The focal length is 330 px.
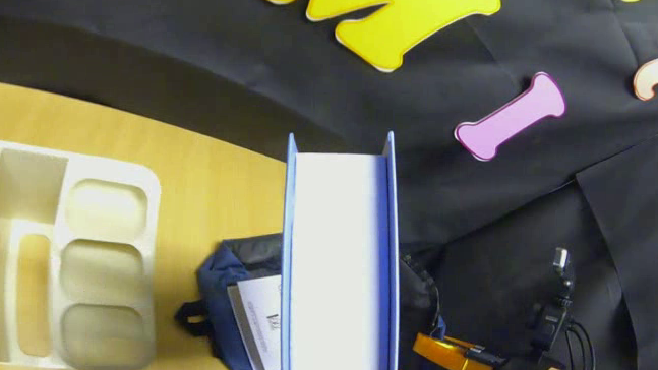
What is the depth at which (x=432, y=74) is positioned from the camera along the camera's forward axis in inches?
20.72

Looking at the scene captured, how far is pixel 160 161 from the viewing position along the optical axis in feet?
1.676

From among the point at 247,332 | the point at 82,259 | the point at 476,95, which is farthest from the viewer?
the point at 476,95

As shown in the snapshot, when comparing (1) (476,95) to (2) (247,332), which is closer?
(2) (247,332)

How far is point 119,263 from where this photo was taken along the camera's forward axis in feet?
0.783

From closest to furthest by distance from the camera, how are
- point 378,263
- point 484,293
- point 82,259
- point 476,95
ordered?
point 378,263 < point 82,259 < point 476,95 < point 484,293

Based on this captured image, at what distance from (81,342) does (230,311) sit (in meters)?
0.269

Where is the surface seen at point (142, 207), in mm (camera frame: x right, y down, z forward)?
(-180, 18, 275)

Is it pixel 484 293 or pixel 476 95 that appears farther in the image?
pixel 484 293

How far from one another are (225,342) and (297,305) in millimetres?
395

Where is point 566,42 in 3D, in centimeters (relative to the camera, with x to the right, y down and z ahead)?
(42.1, -32.9, 41.5)

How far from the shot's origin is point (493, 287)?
0.841m

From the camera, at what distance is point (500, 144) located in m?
0.700

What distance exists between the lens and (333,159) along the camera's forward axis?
0.131 meters

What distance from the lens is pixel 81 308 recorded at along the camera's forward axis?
7.66 inches

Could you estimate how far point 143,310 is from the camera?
0.237 metres

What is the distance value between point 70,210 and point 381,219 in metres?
0.269

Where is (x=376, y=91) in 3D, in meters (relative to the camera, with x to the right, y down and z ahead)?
(0.085, -0.198, 0.570)

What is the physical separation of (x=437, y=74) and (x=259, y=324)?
21.53 inches

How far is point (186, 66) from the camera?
42.7cm

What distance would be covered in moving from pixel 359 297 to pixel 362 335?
0.054 ft

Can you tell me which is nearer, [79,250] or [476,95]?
[79,250]
